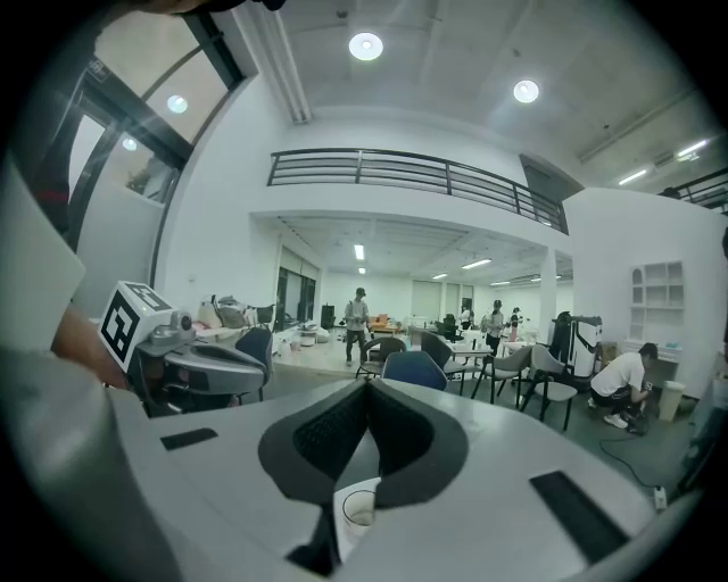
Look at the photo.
what depth is the point at (x=316, y=172) at
In feet, please. About 9.1 ft
More than 35 ft between the camera and the point at (x=286, y=302)? Nope
what is distance of the point at (x=481, y=224) to the camera
In feet, please. About 8.5 ft
Which sits closer to the camera, the point at (x=269, y=339) or the point at (x=420, y=371), in this frame? The point at (x=420, y=371)
Which sits closer to the camera, the point at (x=479, y=194) or the point at (x=512, y=297), in this frame? The point at (x=479, y=194)
Not the pixel distance, the real one: how far is the point at (x=316, y=172) from the point at (x=269, y=339) (feet)? About 9.8 ft
How far off is the point at (x=420, y=371) from the point at (x=481, y=224) (feet)? About 9.3 ft
